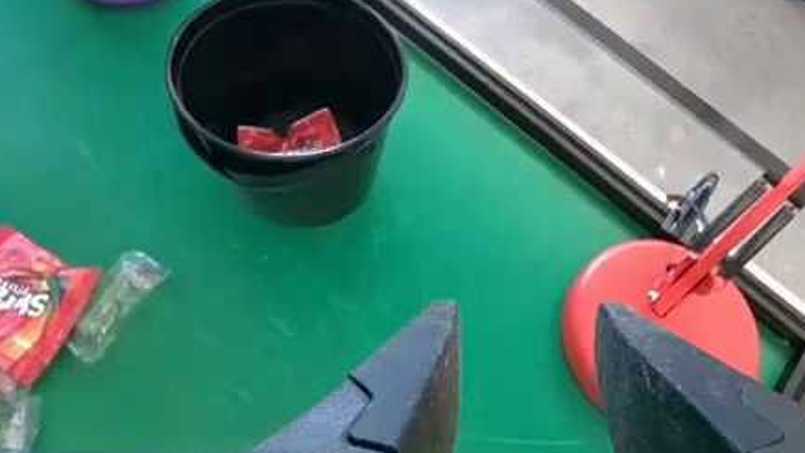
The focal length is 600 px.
Depth estimate for the black cup at (287, 50), please. Answer in a sentence.
The camera is separated from the black cup at (287, 50) by 44.7 cm.
left or right of the jaws: the shiny red candy packet at (6, 302)
Answer in a sentence.
Relative to the gripper, the shiny red candy packet at (6, 302) is on the left.
How deep is the shiny red candy packet at (6, 302) relative to the fingertips, in the gripper's pointing direction? Answer in a sentence.
Measured along the approach axis, the fingertips are short of the shiny red candy packet at (6, 302) by 23.7 cm.
I'm trying to aim at the black cup at (287, 50) — tell me the sideways and up/down shift. Answer in a sentence.
Aligning the claw with the black cup at (287, 50) in the tool frame takes 15.9 cm to the left and 2.5 cm up.
